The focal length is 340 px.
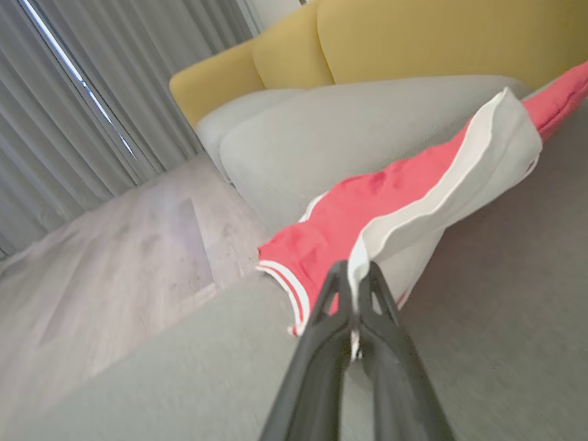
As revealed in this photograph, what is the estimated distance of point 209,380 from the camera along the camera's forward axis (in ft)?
0.859

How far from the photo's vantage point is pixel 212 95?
102.06 inches

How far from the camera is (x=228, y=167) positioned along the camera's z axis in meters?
1.341

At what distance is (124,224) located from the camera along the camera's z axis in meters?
2.419

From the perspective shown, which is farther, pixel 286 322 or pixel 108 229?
pixel 108 229

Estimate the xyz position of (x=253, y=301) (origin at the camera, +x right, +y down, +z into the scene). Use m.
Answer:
(-0.037, 0.076, 0.324)

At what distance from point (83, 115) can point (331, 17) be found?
268.5cm

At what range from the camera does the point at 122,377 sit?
0.334m

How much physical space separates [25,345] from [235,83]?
1961 mm

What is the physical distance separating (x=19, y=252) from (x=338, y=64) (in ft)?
10.575

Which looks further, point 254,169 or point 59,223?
point 59,223

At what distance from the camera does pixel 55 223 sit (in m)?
3.380

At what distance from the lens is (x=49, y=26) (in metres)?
2.987

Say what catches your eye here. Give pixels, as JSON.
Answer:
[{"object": "garment", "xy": [438, 187]}]

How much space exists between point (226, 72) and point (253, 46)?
0.258m

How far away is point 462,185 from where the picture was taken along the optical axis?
131 millimetres

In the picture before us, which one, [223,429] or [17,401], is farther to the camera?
[17,401]

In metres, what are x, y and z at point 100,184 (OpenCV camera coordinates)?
(-1.721, -0.315, 3.406)
